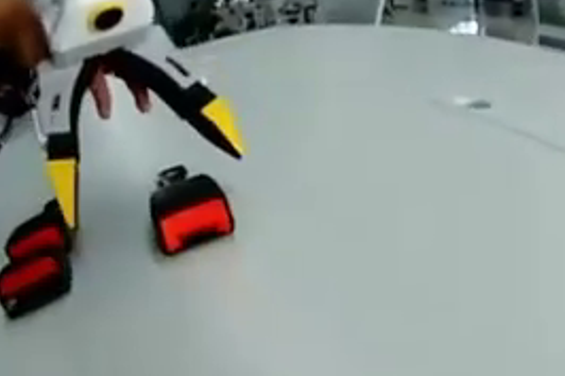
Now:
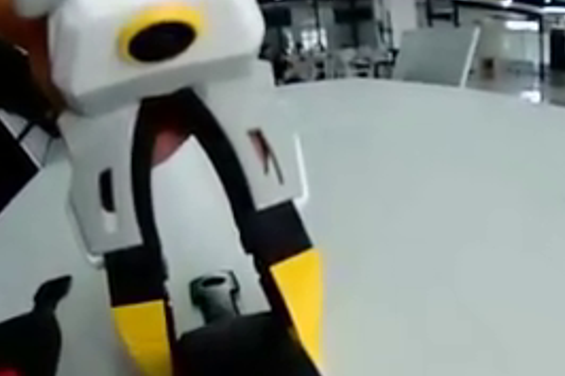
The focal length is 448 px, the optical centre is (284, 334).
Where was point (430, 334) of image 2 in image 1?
[299, 179]
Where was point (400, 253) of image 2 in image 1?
[288, 144]
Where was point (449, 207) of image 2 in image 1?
[330, 114]
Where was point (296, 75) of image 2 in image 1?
[226, 27]
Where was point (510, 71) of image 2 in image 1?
[445, 3]
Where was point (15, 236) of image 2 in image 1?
[7, 187]
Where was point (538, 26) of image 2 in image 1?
out of view
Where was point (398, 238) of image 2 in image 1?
[289, 137]
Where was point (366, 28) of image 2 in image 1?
out of view
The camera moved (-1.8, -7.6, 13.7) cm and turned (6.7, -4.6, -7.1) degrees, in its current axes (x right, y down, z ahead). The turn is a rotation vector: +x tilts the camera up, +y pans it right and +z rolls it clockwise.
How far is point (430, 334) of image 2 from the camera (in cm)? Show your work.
Same point in image 1: (299, 179)
Lens distortion: too large to triangulate
Estimated depth ≈ 20.2 cm
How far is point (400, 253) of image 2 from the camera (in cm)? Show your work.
Same point in image 1: (288, 144)
Lens distortion: too large to triangulate
Estimated depth ≈ 27.2 cm
